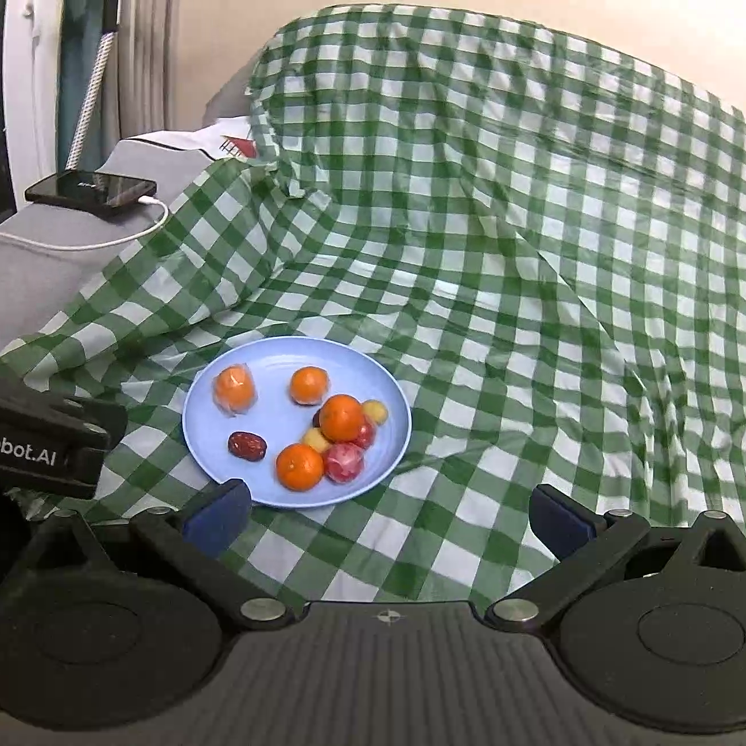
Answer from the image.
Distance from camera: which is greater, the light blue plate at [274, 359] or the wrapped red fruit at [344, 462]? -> light blue plate
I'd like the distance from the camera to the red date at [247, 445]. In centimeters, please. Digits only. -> 32.8
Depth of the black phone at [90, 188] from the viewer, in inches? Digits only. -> 13.1
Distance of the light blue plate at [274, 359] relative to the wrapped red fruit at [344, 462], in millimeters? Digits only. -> 151
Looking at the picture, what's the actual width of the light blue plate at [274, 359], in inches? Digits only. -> 7.7
